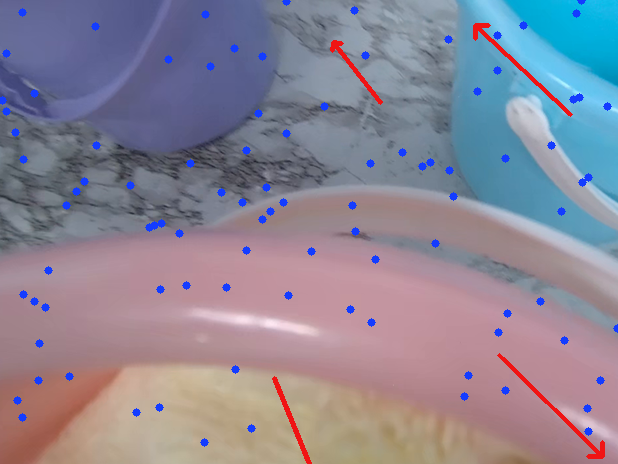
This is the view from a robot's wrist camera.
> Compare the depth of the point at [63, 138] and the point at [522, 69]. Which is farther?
the point at [63, 138]
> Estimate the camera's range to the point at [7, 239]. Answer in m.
0.362 metres
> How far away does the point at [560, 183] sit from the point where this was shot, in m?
0.150 metres
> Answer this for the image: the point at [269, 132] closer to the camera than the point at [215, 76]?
no
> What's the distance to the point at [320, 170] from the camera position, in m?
0.341 metres
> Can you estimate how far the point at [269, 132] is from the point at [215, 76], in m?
0.083 metres
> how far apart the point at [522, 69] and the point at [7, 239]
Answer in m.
0.359 metres
